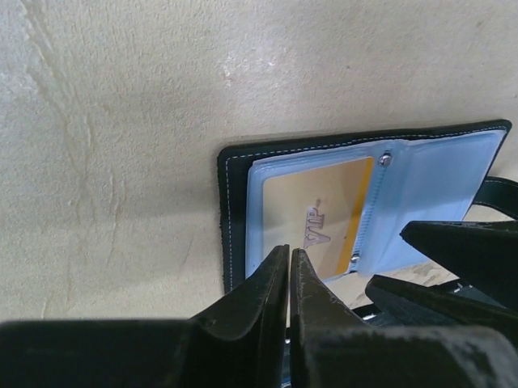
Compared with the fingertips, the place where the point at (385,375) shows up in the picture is lower.
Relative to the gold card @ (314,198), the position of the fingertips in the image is lower.
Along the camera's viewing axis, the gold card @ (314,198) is 16.2 centimeters out.
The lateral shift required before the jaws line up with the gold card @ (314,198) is 1.1 centimeters right.
